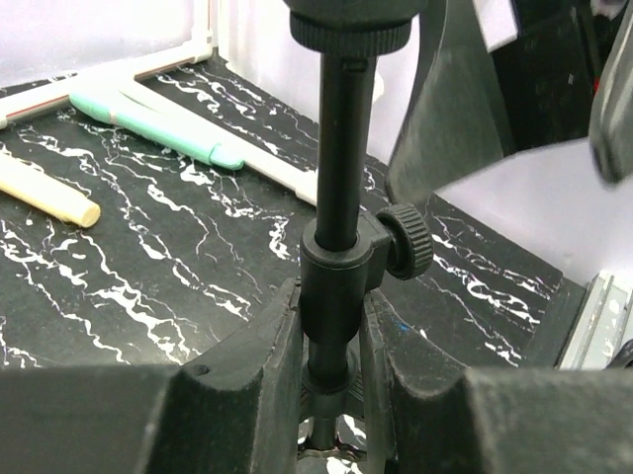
Quick one: point [454, 243] nearer the lens than point [109, 21]? Answer yes or no.
Yes
Given 30 cm, is point [355, 390] nearer the camera than that? Answer yes or no.
Yes
How much is the distance from point [454, 243] to point [419, 166]? (Unit: cm)
38.6 cm
Depth estimate for point [14, 170], please. (Unit: cm)
43.3 cm
Of the two, point [395, 421] and point [388, 246], which is closest to the camera?
Point [395, 421]
How far off is point [419, 166] from whoever took this picture? (Unit: cm)
16.5 cm
